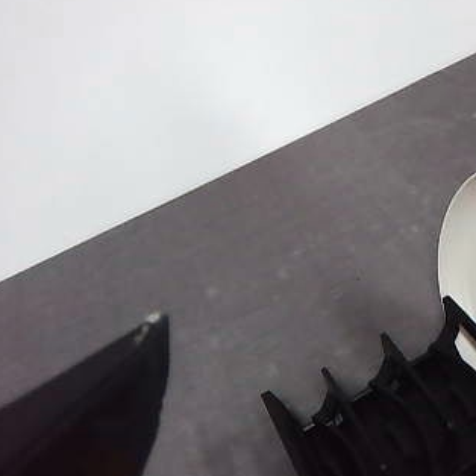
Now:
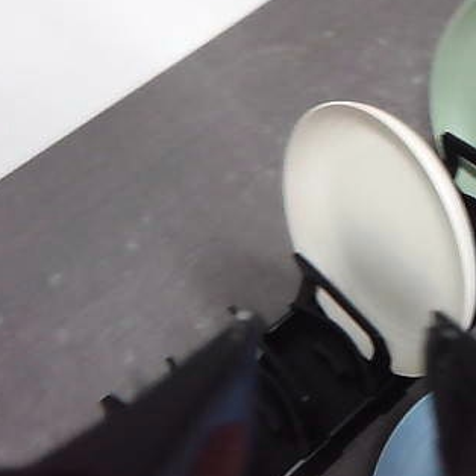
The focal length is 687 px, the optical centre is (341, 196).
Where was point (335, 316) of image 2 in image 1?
[472, 361]
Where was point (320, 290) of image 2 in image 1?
[461, 335]
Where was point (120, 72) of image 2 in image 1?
[285, 123]
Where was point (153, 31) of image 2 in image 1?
[320, 92]
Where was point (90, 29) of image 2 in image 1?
[270, 84]
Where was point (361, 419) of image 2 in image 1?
out of view
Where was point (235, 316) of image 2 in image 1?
[373, 349]
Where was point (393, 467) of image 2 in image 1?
out of view
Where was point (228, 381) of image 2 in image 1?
on the gripper
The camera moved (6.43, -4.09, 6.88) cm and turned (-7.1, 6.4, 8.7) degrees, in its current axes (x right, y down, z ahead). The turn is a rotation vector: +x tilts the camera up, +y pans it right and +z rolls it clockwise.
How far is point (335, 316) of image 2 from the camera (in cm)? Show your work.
Match in image 1: (472, 361)
Lens distortion: small
Corrected for the turn = (472, 361) rotated by (7.1, -6.4, -8.7) degrees = (408, 256)
Shift in x = 408 - 335 = 73 px
Pixels from centre = 408 - 341 = 67 px
Depth = (focal length × move right - pixels from centre × move ahead) / shift = (687 × 6.43 - 67 × 6.88) / 73 = (4417.41 - 460.96) / 73 = 3956.45 / 73 = 54.2 cm
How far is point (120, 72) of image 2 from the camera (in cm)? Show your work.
Match in image 1: (285, 123)
Lens distortion: small
Corrected for the turn = (285, 123) rotated by (7.1, -6.4, -8.7) degrees = (187, 49)
Shift in x = 187 - 120 = 67 px
Pixels from centre = 187 - 341 = -154 px
Depth = (focal length × move right - pixels from centre × move ahead) / shift = (687 × 6.43 - (-154) × 6.88) / 67 = (4417.41 - (-1059.52)) / 67 = 5476.93 / 67 = 81.7 cm
